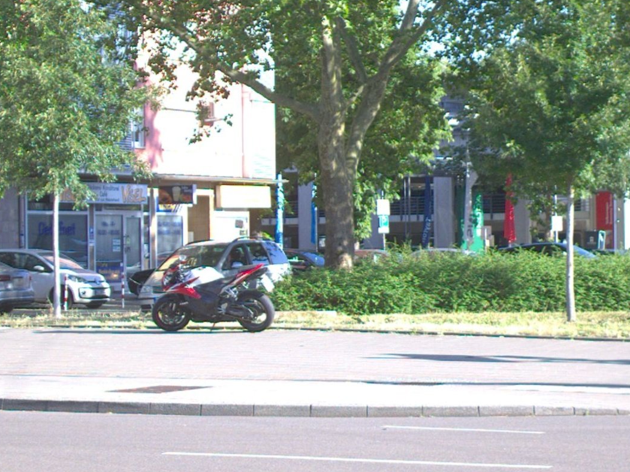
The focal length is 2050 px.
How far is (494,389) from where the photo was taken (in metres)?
20.4

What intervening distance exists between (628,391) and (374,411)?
2958mm

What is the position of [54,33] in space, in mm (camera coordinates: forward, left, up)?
(35291, 4454, 3437)

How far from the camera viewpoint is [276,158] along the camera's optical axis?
69283 millimetres

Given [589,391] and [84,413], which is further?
[589,391]

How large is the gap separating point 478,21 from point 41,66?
1213cm

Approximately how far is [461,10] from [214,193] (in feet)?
80.9

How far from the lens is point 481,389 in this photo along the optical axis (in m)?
20.4

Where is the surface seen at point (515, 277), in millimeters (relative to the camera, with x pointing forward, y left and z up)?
(42486, -4142, -862)

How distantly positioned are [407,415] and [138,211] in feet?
146

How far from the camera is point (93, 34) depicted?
34945 millimetres

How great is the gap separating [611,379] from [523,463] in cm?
875

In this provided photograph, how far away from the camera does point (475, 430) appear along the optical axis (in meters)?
16.2

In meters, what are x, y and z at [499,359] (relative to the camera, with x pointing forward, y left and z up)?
(24.52, -2.21, -1.47)

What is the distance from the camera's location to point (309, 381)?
21.5m

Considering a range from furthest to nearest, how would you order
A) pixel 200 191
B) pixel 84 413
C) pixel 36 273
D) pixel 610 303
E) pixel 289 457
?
pixel 200 191, pixel 36 273, pixel 610 303, pixel 84 413, pixel 289 457

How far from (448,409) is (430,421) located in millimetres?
1244

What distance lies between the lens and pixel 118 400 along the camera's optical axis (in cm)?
1908

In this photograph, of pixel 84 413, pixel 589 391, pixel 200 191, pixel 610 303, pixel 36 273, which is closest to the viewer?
pixel 84 413

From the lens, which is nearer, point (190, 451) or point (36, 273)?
point (190, 451)

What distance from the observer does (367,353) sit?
2552 centimetres

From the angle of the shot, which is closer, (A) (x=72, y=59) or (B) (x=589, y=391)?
(B) (x=589, y=391)

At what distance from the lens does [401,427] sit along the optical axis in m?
16.6
